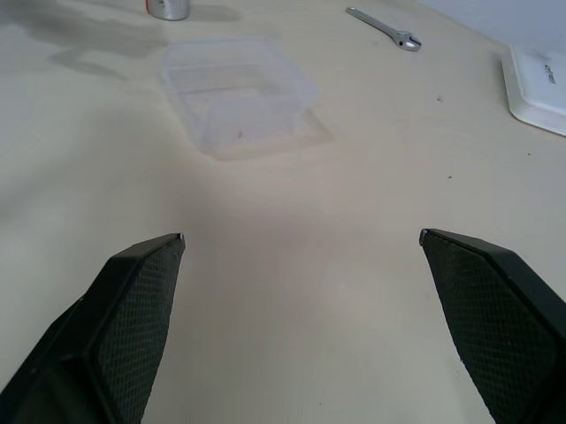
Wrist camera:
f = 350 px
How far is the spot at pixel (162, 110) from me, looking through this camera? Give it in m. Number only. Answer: 0.298
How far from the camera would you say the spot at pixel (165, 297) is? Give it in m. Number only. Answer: 0.086
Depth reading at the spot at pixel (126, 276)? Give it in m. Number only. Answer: 0.068
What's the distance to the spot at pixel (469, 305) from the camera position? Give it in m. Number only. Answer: 0.078
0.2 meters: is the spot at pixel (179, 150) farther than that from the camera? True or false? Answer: True.
